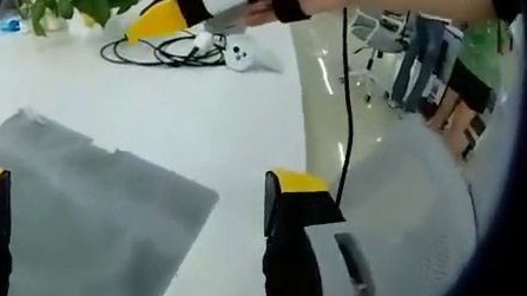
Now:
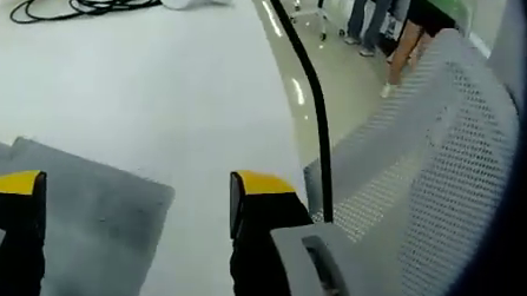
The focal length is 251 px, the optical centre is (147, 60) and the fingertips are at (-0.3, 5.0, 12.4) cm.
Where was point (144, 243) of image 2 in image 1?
[193, 226]
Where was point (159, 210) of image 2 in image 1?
[206, 207]
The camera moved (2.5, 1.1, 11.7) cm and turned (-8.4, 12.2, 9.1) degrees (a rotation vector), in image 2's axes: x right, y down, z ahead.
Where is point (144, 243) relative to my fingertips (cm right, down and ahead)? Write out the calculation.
In image 1: (193, 226)
Lens distortion: significant, but it mostly cancels in the depth
Corrected for the turn = (193, 226) rotated by (8.4, -12.2, -9.1) degrees = (158, 170)
Parallax in y = 170 − 243 = -73 px
Pixels from centre = 170 − 60 = 110 px
Depth = (focal length × move down − pixels from centre × move ahead) ÷ parallax = (251 × 1.1 − 110 × 11.7) ÷ (-73) = (276.1 − 1287) ÷ (-73) = -1010.9 ÷ (-73) = 13.8 cm
Right of the camera ≈ -0.2 cm
Down from the camera ≈ 12.5 cm
From the fingertips = (right, down, depth) − fingertips = (-0.2, 12.5, 13.8) − (-0.3, 5.0, 12.4) = (0.1, 7.5, 1.4) cm
Between the fingers? no
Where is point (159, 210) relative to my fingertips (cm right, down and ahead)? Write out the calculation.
In image 1: (206, 207)
Lens distortion: too large to triangulate
Depth ≈ 15.6 cm
Right of the camera ≈ 0.9 cm
Down from the camera ≈ 10.7 cm
From the fingertips = (right, down, depth) − fingertips = (0.9, 10.7, 15.6) − (-0.3, 5.0, 12.4) = (1.2, 5.7, 3.2) cm
Between the fingers? no
